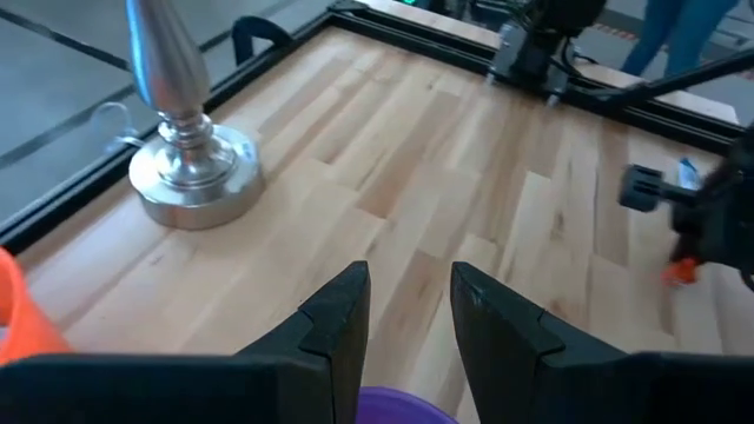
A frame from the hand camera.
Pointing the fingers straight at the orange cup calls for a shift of twenty-one centimetres left and eight centimetres down.
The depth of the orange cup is twenty-one centimetres.
